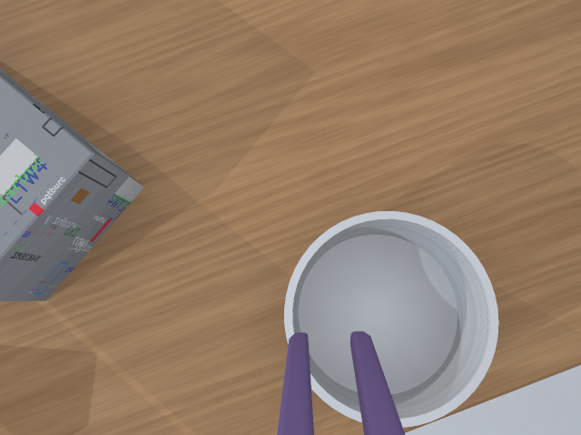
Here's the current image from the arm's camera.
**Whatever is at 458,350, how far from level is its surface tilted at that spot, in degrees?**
Roughly 88 degrees

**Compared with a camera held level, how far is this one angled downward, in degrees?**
Roughly 80 degrees

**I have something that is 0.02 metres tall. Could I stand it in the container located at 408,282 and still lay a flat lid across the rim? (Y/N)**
Y

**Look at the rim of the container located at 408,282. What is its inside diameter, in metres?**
Roughly 0.08 metres

